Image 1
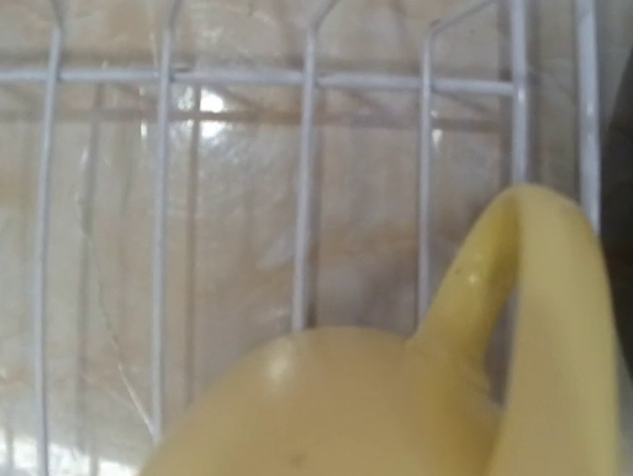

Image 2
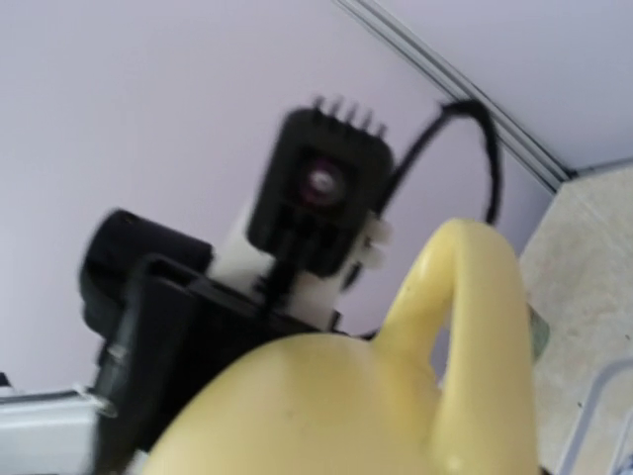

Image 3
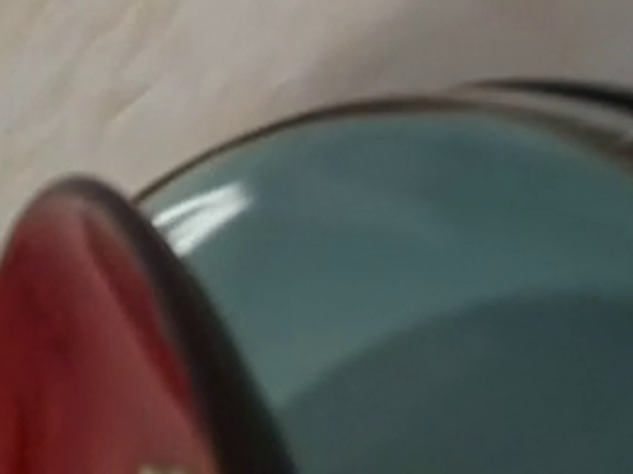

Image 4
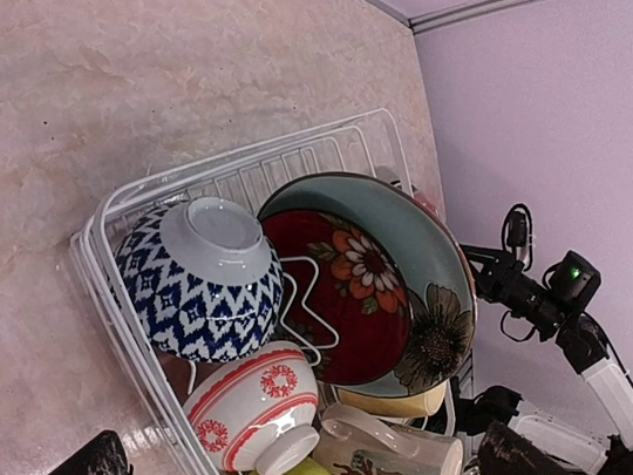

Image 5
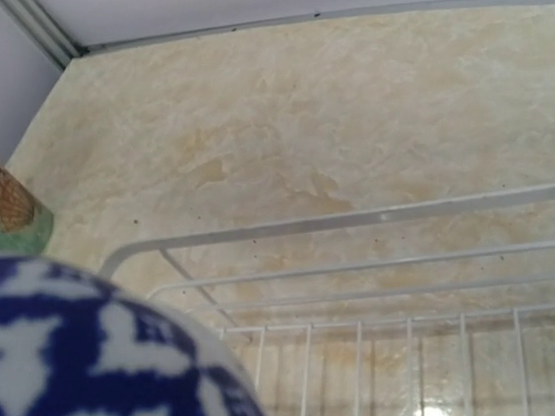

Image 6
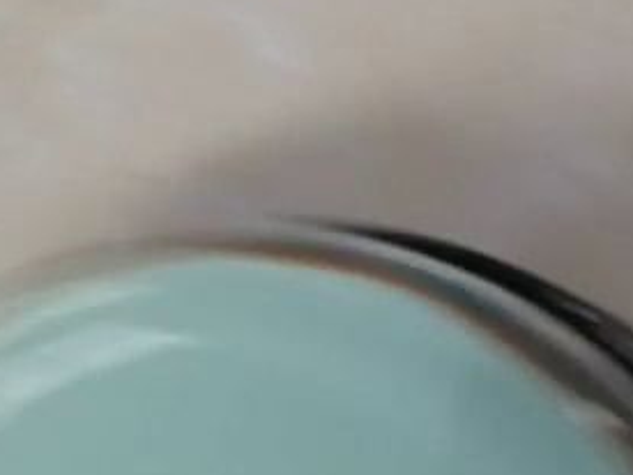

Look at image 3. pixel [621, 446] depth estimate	16cm.
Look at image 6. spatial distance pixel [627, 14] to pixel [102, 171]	13cm.
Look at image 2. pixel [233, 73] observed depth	68cm.
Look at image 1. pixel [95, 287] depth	16cm.
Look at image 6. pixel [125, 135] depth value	29cm.
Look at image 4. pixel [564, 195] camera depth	71cm.
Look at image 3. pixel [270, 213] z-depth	21cm.
